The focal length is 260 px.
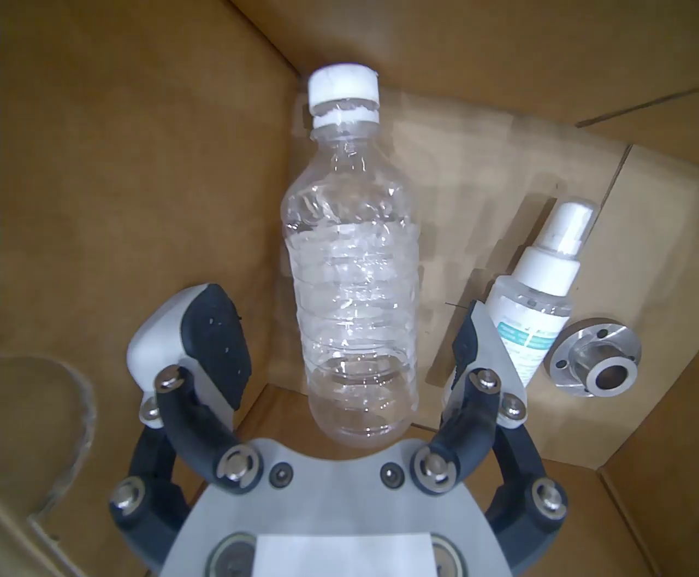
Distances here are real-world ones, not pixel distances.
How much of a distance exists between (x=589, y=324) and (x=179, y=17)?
0.800 feet

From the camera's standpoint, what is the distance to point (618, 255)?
0.142 m

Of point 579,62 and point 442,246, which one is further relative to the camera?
point 442,246

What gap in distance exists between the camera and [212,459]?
0.060 m

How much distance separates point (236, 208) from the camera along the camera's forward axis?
121 millimetres

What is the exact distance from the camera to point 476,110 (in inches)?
5.09

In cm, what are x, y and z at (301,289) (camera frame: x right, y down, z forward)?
(-1.8, -0.1, 12.1)

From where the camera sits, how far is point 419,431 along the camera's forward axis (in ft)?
0.690

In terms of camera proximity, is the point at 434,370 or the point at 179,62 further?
the point at 434,370

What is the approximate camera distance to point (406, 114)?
135 mm

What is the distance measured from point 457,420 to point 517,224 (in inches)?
5.01

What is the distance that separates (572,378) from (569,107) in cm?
16.4

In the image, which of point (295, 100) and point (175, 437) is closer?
point (175, 437)

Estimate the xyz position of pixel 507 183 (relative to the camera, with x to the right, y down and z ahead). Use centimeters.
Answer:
(9.2, -6.0, 14.0)

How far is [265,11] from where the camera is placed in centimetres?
8.3

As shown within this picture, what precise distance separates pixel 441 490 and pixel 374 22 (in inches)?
5.21

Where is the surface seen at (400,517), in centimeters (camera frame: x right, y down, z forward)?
(1.2, 4.5, 5.0)

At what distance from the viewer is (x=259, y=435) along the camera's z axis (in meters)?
0.185

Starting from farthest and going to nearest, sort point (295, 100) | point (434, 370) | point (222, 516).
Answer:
1. point (434, 370)
2. point (295, 100)
3. point (222, 516)

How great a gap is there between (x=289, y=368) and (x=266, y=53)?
0.641 ft

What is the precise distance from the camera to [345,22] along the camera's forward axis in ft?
0.268

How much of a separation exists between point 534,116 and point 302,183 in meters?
0.124

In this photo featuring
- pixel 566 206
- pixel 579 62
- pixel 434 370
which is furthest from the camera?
pixel 434 370
